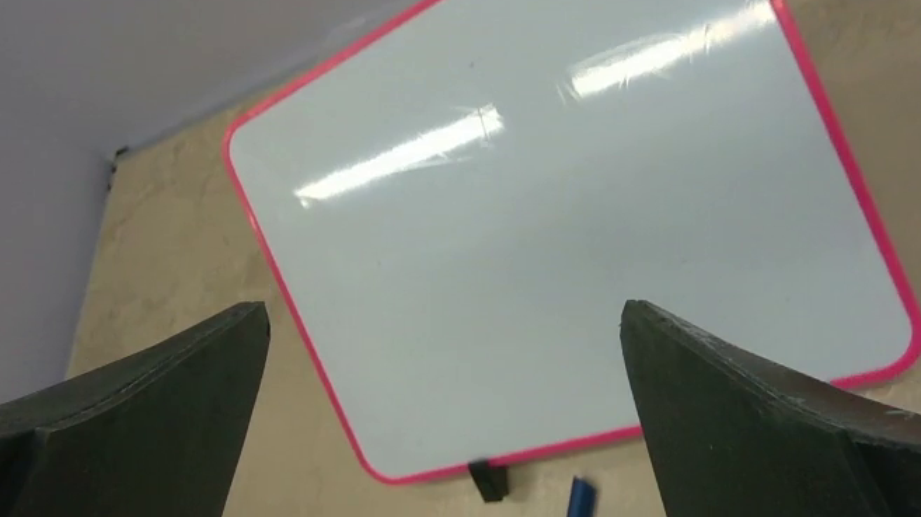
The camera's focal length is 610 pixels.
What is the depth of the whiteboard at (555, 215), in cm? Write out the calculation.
Physical span ~ 34.6 cm
Edges: (300, 330), (824, 96)
Span in the image = sqrt((824 - 300)**2 + (330 - 96)**2) = 574 px
Depth = focal length * physical span / span in the image = 610 * 34.6 / 574 = 36.8 cm
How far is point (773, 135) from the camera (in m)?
0.294
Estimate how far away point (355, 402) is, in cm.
42.5
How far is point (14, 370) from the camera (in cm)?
77.7
